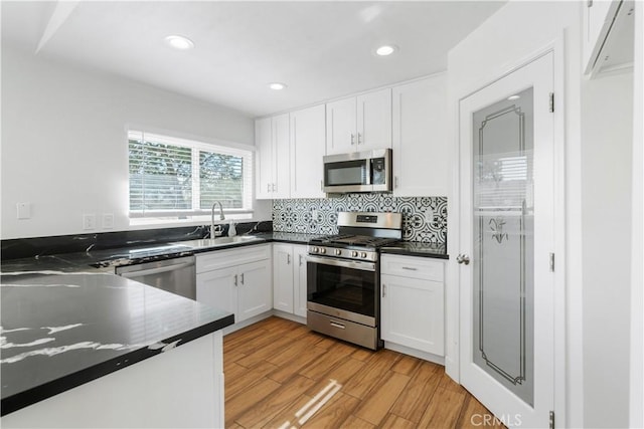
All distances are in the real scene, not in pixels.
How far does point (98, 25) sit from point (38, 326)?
1.84 meters

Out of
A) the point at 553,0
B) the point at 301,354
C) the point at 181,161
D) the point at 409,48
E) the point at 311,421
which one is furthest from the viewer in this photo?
the point at 181,161

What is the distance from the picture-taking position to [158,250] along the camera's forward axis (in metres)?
2.54

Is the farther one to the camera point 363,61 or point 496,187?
point 363,61

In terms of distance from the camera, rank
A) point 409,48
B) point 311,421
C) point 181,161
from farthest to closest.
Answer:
point 181,161
point 409,48
point 311,421

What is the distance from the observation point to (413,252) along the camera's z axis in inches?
96.0

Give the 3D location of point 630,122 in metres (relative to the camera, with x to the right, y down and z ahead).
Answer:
(1.23, -0.37, 1.22)

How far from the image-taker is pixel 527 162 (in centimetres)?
163

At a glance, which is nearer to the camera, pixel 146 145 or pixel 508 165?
pixel 508 165

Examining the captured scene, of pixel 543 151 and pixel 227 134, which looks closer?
pixel 543 151

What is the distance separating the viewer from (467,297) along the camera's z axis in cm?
208

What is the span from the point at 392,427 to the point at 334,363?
0.78 m

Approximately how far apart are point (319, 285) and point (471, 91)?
6.74 feet

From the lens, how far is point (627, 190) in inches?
48.1

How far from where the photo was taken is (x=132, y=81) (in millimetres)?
2725

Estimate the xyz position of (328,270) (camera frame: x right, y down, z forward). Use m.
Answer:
(0.06, 0.54, 2.92)

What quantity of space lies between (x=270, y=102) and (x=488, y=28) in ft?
6.98

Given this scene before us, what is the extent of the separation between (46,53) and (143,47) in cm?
74

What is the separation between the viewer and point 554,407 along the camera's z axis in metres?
1.46

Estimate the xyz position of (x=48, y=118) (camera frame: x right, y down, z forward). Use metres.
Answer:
(-2.03, -0.72, 2.27)

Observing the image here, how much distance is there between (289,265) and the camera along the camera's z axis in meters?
3.30

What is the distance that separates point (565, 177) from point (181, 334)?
166cm

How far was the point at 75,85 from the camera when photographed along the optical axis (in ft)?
7.91
